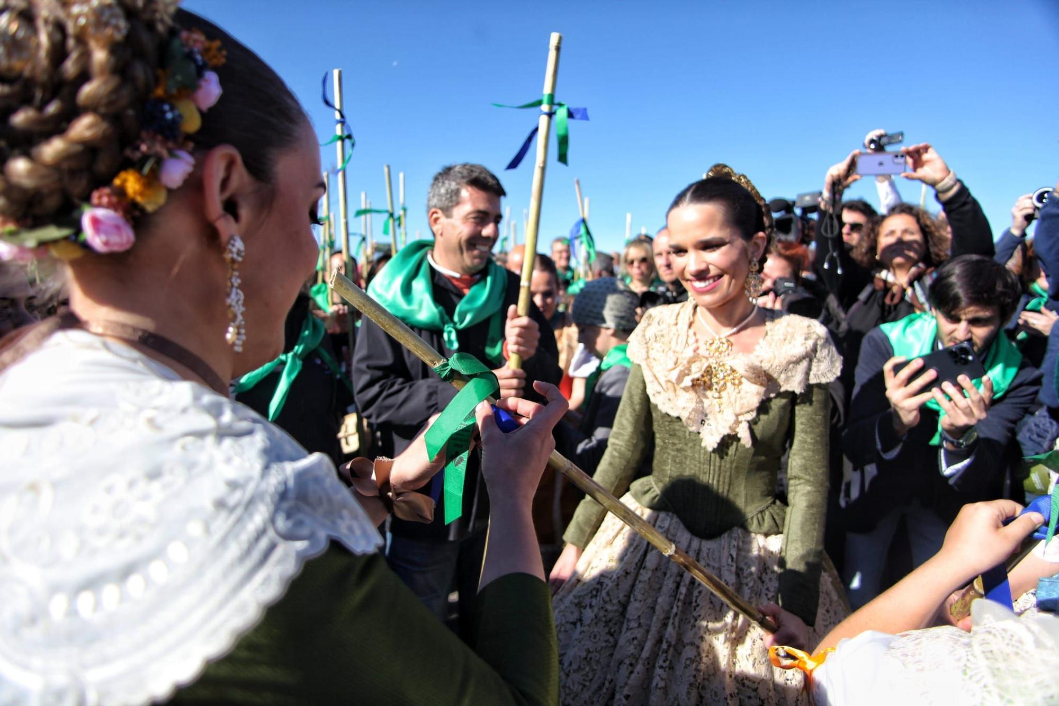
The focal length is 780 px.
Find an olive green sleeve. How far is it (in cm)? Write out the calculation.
Location: (805, 503)
Edges: (798, 616), (813, 385)
Size in the image = sqrt((813 - 798)**2 + (616 - 385)**2) = 231 px
True size ~ 41.2 cm
Distance from the camera = focal length * true size / size in the image = 780 * 41.2 / 231 = 139.1 cm
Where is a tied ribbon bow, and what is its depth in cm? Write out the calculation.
Location: (457, 425)
Edges: (445, 523), (468, 353)
Size in the image = sqrt((468 - 445)**2 + (523 - 353)**2) = 172 px
True size ~ 21.0 cm
Distance from the camera = focal length * true size / size in the image = 780 * 21.0 / 172 = 95.2 cm
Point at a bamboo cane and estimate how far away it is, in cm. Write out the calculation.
Location: (558, 459)
Edges: (332, 278), (774, 631)
Size in the image = sqrt((774 - 332)**2 + (631 - 278)**2) = 566 px
True size ~ 83.8 cm
Distance from the camera = focal length * true size / size in the image = 780 * 83.8 / 566 = 115.5 cm
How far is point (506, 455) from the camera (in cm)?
88.2
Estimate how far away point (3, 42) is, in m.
0.627
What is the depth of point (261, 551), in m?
0.616
